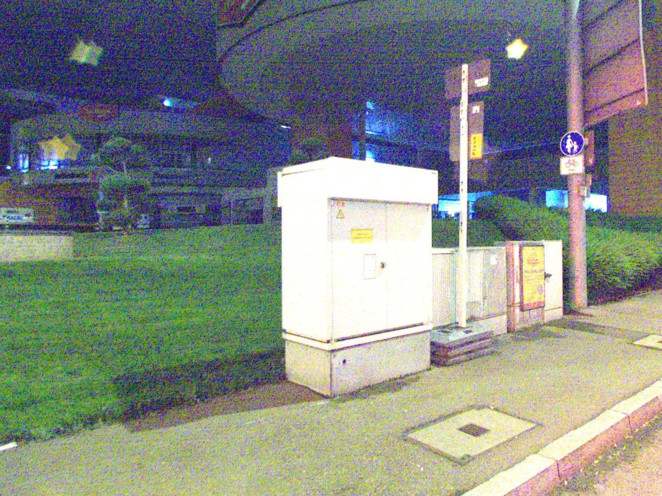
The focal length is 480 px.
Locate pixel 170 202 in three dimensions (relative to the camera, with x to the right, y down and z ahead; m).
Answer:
(-21.42, -5.91, 67.48)

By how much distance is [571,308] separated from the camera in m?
7.76

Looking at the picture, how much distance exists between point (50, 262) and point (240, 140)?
48.0 meters

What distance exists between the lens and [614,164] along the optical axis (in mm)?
24656

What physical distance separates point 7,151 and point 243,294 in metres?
61.6

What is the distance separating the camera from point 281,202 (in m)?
4.48

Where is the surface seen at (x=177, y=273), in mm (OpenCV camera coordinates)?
(-2256, 356, 7445)

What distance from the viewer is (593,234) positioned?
383 inches

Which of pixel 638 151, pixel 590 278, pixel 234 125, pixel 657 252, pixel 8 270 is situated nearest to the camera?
pixel 8 270

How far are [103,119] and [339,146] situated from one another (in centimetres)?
2336

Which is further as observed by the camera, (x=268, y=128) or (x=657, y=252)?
(x=268, y=128)

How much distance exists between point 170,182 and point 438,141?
28.8 m

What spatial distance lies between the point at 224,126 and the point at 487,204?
4028 centimetres

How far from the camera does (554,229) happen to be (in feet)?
37.0

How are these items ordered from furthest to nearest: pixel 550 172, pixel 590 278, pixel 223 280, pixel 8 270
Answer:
1. pixel 550 172
2. pixel 590 278
3. pixel 223 280
4. pixel 8 270

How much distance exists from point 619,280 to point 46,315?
9.20 m

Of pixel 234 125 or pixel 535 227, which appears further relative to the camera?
pixel 234 125

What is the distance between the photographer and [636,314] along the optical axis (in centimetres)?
726

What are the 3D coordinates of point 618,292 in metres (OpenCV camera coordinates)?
(5.76, 0.87, 9.29)

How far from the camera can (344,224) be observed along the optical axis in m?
4.08

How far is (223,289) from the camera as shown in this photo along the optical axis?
698 centimetres

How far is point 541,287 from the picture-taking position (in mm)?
6795

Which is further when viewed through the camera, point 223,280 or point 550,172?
point 550,172
